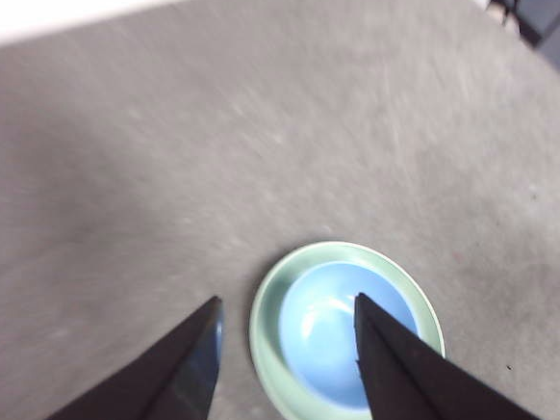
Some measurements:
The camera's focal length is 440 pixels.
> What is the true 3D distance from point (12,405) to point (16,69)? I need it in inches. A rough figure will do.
15 inches
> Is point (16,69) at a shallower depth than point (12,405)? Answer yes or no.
no
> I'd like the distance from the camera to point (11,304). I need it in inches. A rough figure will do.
16 inches
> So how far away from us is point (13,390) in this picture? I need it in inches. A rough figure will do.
15 inches
